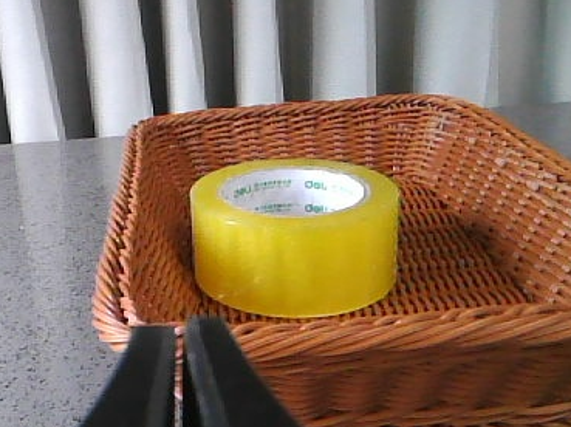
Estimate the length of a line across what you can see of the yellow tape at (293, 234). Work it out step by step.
Physical size: about 10.2 cm
Edge pixels: (194, 238), (396, 238)
Size in the image = 396 - 194 = 202 px
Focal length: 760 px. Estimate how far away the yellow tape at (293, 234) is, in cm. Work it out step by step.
Distance = focal length * physical size / size in the image = 760 * 10.2 / 202 = 38.4 cm
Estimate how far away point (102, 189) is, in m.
0.620
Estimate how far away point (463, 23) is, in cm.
74.7
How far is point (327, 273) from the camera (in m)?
0.359
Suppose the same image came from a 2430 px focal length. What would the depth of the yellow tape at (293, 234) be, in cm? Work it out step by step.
Distance = focal length * physical size / size in the image = 2430 * 10.2 / 202 = 122.7 cm
